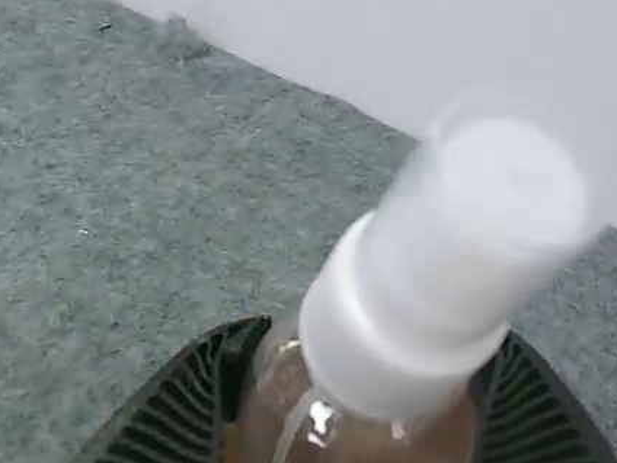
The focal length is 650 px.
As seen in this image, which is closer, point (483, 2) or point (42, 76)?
point (483, 2)

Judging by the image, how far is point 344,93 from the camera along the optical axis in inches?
13.60

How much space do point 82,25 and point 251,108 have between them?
5.04 inches

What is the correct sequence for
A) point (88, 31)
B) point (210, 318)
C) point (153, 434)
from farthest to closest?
point (88, 31) → point (210, 318) → point (153, 434)

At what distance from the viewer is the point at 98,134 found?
0.316m

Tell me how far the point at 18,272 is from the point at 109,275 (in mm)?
31

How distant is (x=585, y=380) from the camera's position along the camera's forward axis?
224mm

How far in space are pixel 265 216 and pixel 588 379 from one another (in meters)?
0.141

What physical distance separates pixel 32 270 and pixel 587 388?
7.93 inches

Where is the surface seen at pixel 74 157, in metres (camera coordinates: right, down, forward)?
(-0.102, -0.033, 0.301)

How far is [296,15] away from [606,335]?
0.216 metres

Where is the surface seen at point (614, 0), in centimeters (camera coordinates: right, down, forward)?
(11.7, -8.8, 23.7)

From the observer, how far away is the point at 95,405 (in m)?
0.212

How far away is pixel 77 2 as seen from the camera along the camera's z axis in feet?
1.370

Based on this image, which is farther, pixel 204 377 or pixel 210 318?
pixel 210 318

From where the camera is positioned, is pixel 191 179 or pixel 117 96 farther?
pixel 117 96

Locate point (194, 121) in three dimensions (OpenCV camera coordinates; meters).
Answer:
(-0.056, -0.054, 0.328)

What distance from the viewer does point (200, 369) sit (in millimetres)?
110

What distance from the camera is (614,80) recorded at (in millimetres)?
253

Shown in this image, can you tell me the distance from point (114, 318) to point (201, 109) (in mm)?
136

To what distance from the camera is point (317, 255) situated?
26.4 centimetres

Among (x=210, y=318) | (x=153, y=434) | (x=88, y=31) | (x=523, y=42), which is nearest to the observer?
(x=153, y=434)

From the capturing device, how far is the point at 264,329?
0.123 m
